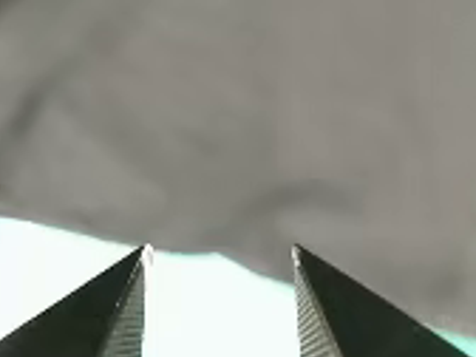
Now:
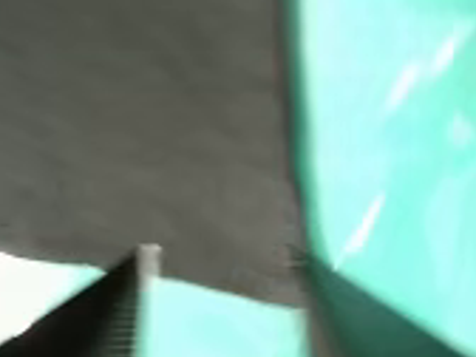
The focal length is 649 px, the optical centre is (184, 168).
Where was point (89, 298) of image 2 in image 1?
on the gripper
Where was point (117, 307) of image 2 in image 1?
on the gripper
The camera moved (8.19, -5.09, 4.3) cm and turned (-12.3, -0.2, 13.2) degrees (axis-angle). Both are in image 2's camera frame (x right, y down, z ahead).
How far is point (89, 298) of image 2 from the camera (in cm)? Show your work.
Match in image 1: it moves with the camera, so can't triangulate
Estimated depth ≈ 13.2 cm
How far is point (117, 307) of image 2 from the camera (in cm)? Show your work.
Match in image 1: it moves with the camera, so can't triangulate
Estimated depth ≈ 12.8 cm
